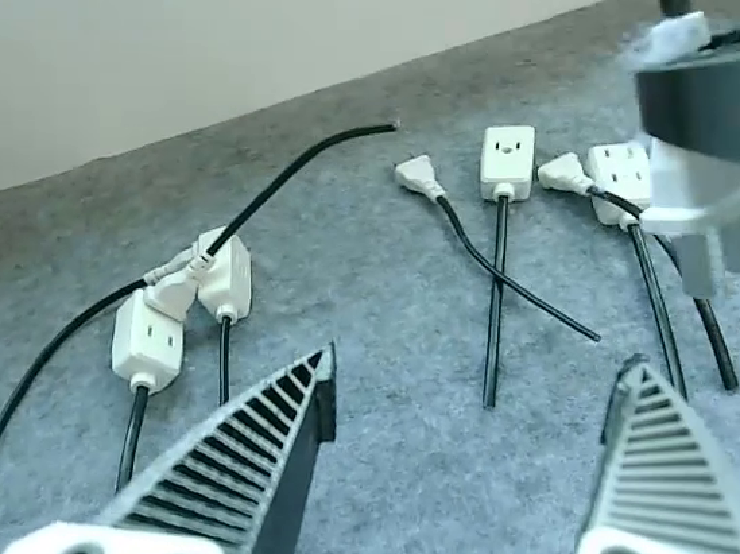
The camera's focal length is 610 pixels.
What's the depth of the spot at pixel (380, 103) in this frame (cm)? 44.9
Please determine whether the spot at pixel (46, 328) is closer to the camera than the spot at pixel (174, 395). no
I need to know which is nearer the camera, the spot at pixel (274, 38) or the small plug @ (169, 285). small plug @ (169, 285)
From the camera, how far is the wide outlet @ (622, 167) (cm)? 32.7
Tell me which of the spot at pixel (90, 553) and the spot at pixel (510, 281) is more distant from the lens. spot at pixel (510, 281)
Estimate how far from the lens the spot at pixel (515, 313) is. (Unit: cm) 29.7
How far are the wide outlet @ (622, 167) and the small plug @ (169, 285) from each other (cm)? 24.3
